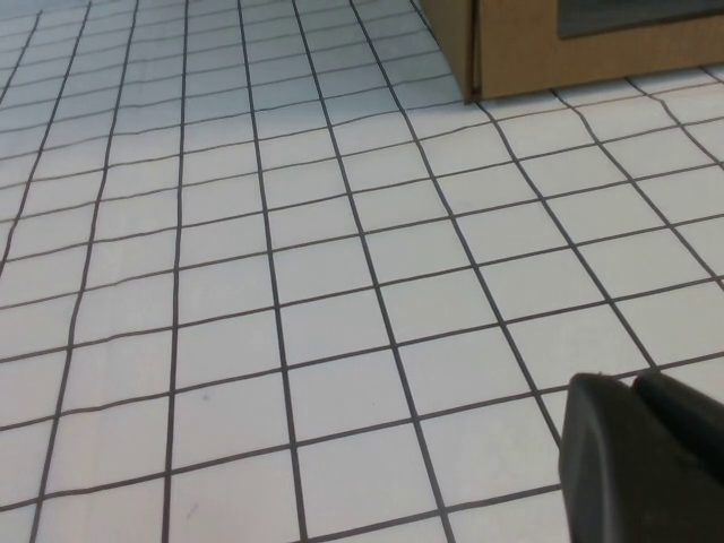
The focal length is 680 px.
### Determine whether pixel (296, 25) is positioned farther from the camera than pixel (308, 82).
Yes

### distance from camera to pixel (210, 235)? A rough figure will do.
Pixel (210, 235) appears at a camera distance of 363 millimeters.

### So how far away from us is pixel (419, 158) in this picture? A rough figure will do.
Pixel (419, 158) lies at roughly 395 millimeters from the camera.

